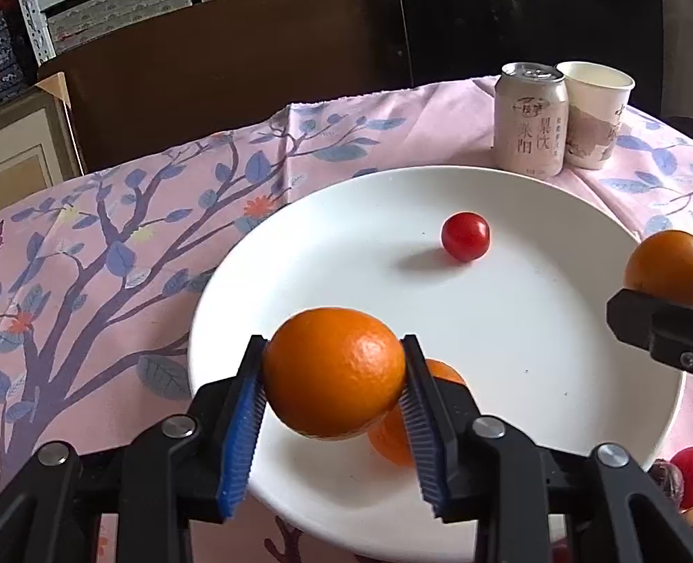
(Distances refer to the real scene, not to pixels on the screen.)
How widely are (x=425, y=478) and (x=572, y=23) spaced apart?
4.167 ft

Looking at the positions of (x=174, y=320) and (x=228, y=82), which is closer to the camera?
(x=174, y=320)

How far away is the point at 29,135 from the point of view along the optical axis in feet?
2.599

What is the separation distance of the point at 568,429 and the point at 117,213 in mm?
405

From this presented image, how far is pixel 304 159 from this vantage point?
0.387 m

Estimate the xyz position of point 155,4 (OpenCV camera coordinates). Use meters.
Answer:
(-0.472, -0.674, 0.798)

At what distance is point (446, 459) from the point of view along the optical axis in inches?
2.97

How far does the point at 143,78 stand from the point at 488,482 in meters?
1.076

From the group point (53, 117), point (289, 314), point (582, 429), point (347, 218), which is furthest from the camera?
point (53, 117)

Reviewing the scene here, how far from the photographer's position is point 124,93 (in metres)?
0.860

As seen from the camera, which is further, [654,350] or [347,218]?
[347,218]

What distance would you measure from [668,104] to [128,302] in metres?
1.675

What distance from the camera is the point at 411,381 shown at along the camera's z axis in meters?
0.103

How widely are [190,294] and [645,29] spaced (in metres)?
1.479

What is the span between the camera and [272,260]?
0.256m

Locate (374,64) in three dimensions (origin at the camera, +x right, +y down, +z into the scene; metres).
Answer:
(0.074, -0.540, 0.961)

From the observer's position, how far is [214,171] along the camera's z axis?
1.279ft

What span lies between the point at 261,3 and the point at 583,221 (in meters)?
0.917

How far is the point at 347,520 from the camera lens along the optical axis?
0.453 ft

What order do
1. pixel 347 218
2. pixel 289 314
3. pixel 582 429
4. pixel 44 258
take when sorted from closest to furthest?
pixel 582 429
pixel 289 314
pixel 347 218
pixel 44 258

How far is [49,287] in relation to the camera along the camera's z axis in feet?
0.966

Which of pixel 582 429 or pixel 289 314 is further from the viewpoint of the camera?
pixel 289 314

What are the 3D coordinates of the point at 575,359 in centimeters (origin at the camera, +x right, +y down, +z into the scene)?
(12.0, 4.3, 19.6)
